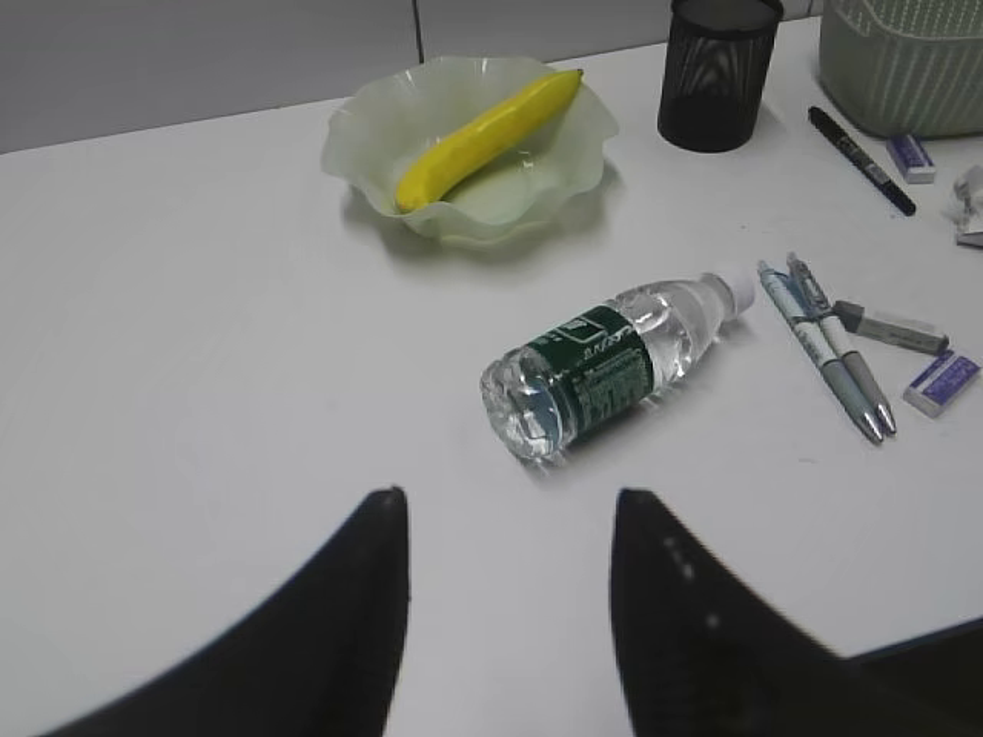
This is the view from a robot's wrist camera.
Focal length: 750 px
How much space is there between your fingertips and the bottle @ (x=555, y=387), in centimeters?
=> 25.0 cm
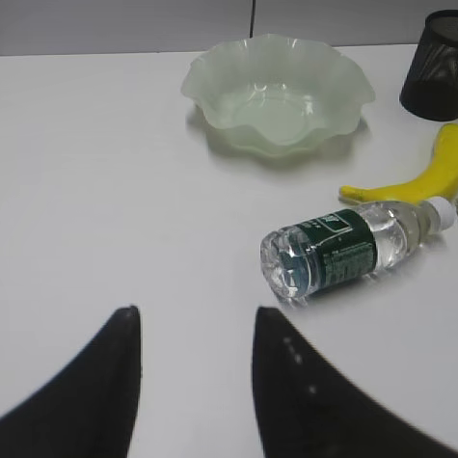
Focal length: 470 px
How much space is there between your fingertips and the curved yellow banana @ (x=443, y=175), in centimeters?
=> 43.1 cm
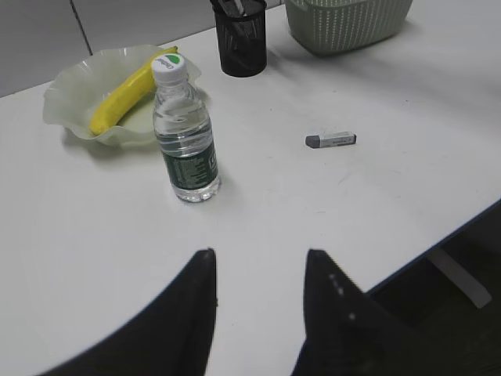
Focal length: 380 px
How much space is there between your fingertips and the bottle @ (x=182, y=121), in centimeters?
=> 27.2 cm
